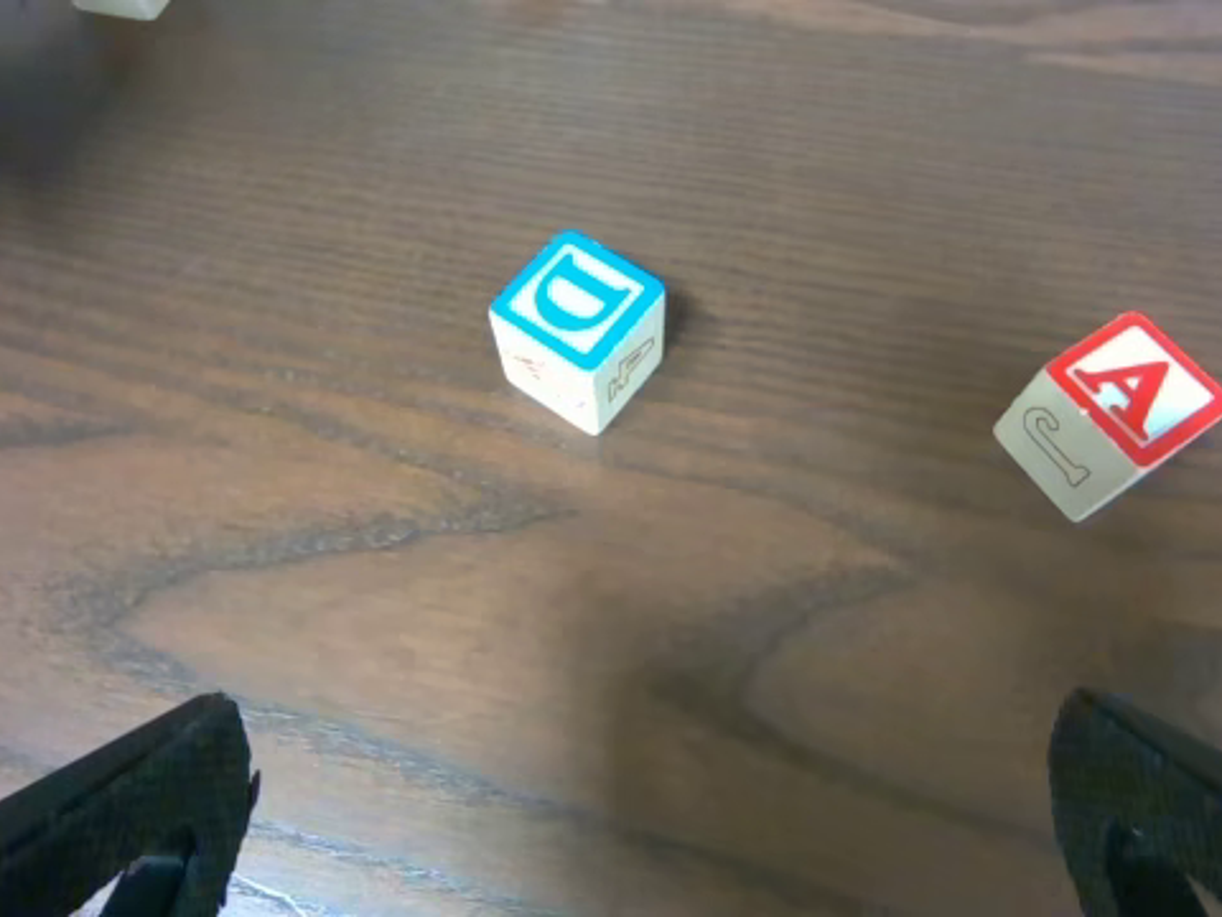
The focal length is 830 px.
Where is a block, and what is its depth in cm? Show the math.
Pixel: (1121, 398)
Edge pixels: (1064, 352), (1151, 468)
Size in the image = sqrt((1151 - 1064)**2 + (468 - 352)**2) = 145 px
Real size ~ 2.9 cm
Depth = focal length * real size / size in the image = 830 * 2.9 / 145 = 16.6 cm
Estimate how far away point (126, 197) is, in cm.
23.5
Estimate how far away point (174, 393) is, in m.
0.21
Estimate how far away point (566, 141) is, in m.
0.24
